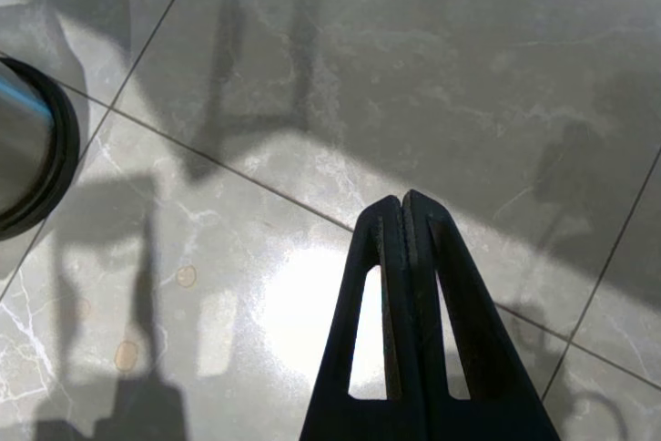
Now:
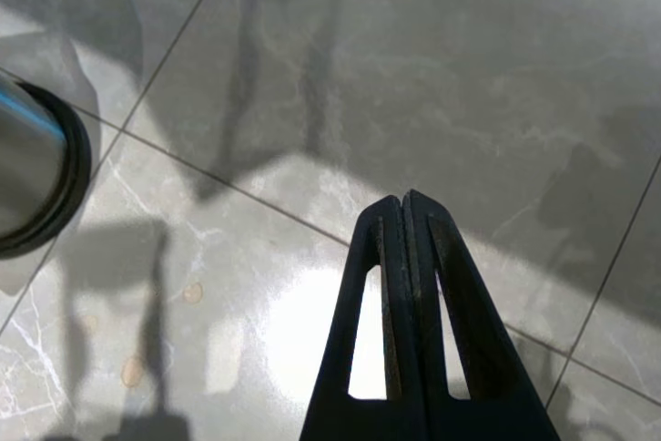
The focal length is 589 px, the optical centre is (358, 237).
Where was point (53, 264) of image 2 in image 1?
[42, 247]
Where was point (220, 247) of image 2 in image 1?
[214, 229]
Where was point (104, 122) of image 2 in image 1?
[92, 99]
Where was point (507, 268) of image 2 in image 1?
[507, 251]
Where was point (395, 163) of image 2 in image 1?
[393, 142]
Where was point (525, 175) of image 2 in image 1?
[527, 155]
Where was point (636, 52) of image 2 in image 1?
[644, 26]
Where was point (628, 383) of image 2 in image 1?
[629, 367]
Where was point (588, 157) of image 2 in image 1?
[592, 136]
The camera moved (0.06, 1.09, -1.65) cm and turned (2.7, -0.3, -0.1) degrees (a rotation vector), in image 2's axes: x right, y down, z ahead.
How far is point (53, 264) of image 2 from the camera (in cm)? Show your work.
Same point in image 1: (42, 247)
Lens distortion: small
Corrected for the turn = (42, 247) rotated by (-2.7, 0.3, 0.1) degrees = (45, 274)
Disparity in y = 274 − 264 = 10 px
Pixels from centre = 274 − 237 = 37 px
Depth = (focal length × move down − pixels from centre × move ahead) / disparity = (589 × 1.09 − 37 × (-1.65)) / 10 = (642.01 − (-61.05)) / 10 = 703.06 / 10 = 70.3 cm
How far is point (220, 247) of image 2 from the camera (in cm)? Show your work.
Same point in image 1: (214, 229)
Lens distortion: small
Corrected for the turn = (214, 229) rotated by (-2.7, 0.3, 0.1) degrees = (217, 257)
Disparity in y = 257 − 247 = 10 px
Pixels from centre = 257 − 237 = 20 px
Depth = (focal length × move down − pixels from centre × move ahead) / disparity = (589 × 1.09 − 20 × (-1.65)) / 10 = (642.01 − (-33)) / 10 = 675.01 / 10 = 67.5 cm
